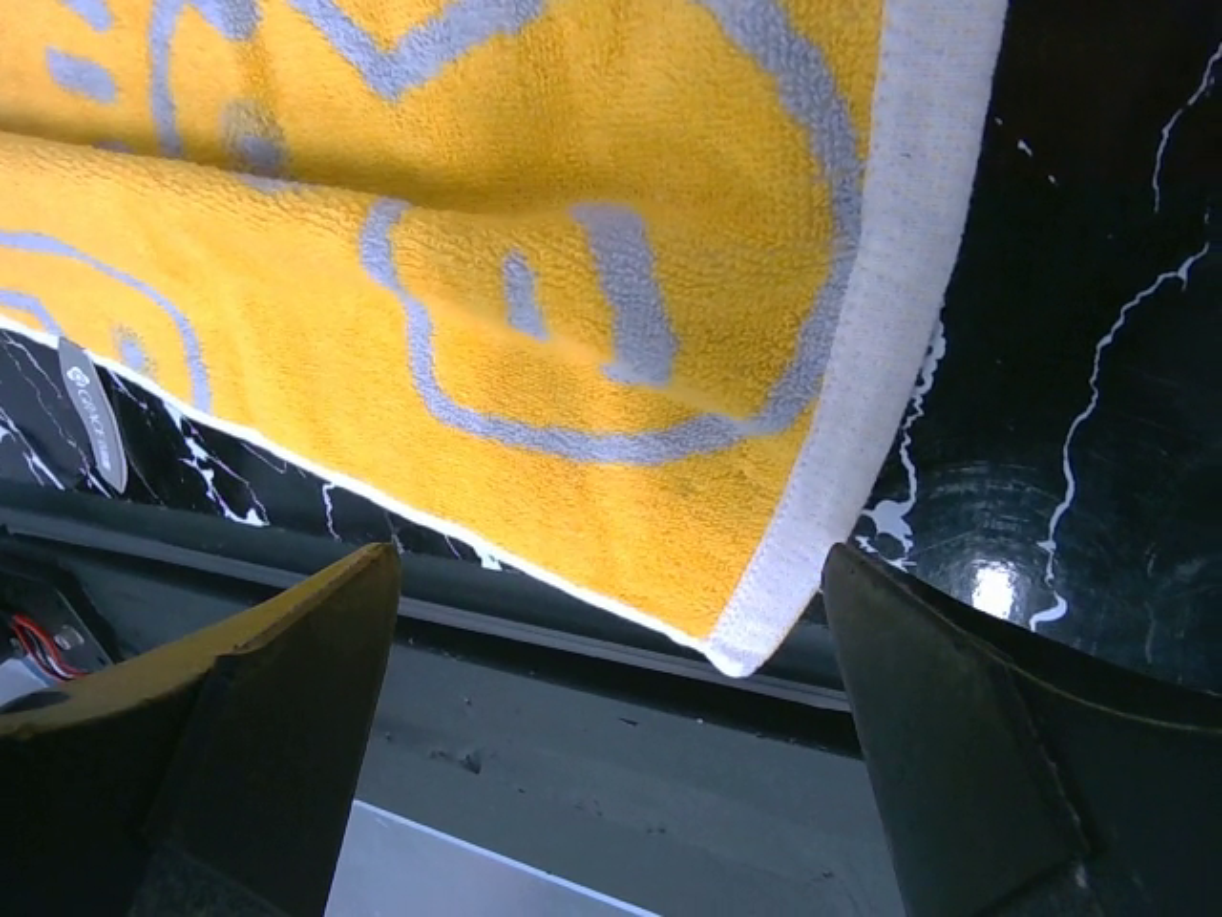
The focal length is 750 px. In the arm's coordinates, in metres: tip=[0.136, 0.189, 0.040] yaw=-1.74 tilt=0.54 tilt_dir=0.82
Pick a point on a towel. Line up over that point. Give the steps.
Towel: at (575, 277)
Spot straight below the gripper: (643, 521)
Gap right in the image ≈ -0.013 m
Gap up in the image ≈ 0.053 m
Image right, in the arm's axes = (cos(yaw), sin(yaw)) = (cos(-1.74), sin(-1.74)) = (-0.168, -0.986)
Image up, in the arm's axes = (-sin(yaw), cos(yaw)) = (0.986, -0.168)
Move = gap right × image right + gap up × image up = -0.013 × (-0.168, -0.986) + 0.053 × (0.986, -0.168) = (0.054, 0.004) m
New position = tip + move = (0.136, 0.189) + (0.054, 0.004) = (0.190, 0.193) m
Distance to move = √(0.054² + 0.004²) = 0.054 m
Lined up already (within 0.02 m)? 0.054 ≥ 0.02, so no
